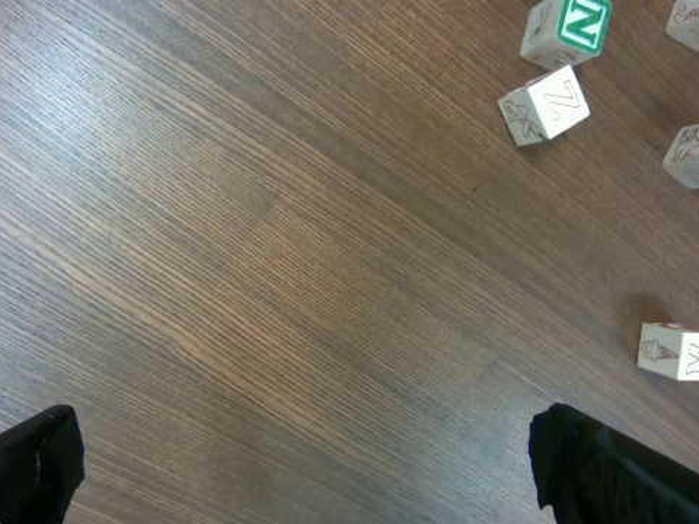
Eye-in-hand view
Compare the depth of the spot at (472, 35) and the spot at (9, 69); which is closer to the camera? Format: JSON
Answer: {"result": "spot at (9, 69)"}
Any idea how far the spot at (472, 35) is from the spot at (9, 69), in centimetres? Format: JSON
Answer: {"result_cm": 24.4}
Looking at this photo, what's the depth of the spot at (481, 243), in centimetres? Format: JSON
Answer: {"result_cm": 28.8}
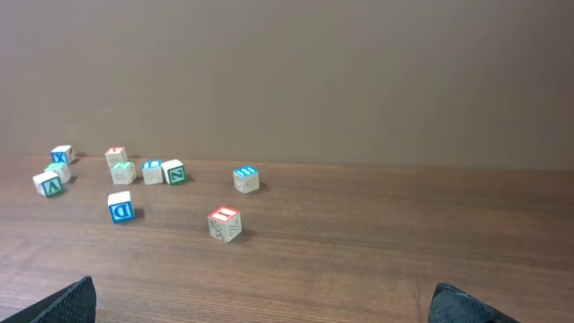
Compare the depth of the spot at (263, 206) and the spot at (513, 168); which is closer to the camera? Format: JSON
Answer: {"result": "spot at (263, 206)"}
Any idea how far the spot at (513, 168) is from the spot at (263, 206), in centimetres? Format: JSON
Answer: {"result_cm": 42.8}
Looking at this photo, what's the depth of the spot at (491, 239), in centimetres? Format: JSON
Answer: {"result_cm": 42.4}
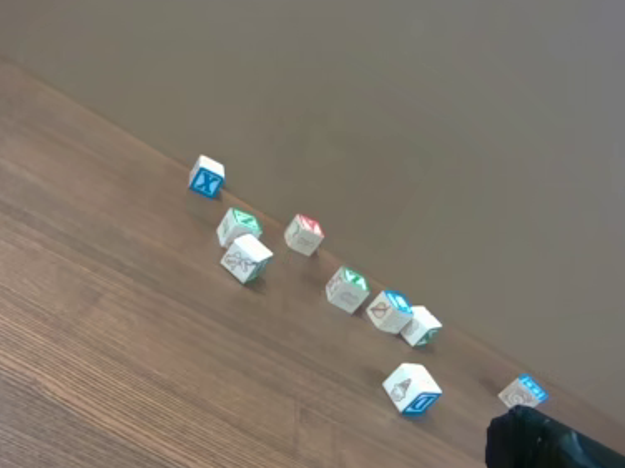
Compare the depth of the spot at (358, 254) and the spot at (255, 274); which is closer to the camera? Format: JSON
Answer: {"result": "spot at (255, 274)"}
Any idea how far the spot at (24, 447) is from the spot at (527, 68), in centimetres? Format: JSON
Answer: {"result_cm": 54.7}
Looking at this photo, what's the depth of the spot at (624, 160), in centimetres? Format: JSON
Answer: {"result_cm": 60.4}
